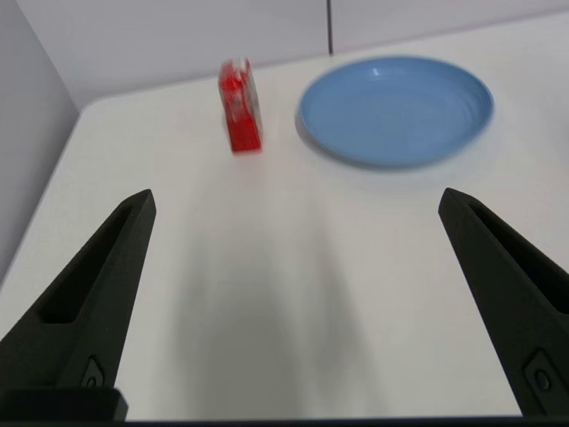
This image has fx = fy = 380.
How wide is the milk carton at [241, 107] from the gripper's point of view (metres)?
0.036 metres
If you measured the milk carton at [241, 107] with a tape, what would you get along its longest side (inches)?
3.7 inches
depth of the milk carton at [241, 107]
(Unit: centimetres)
38.3 centimetres
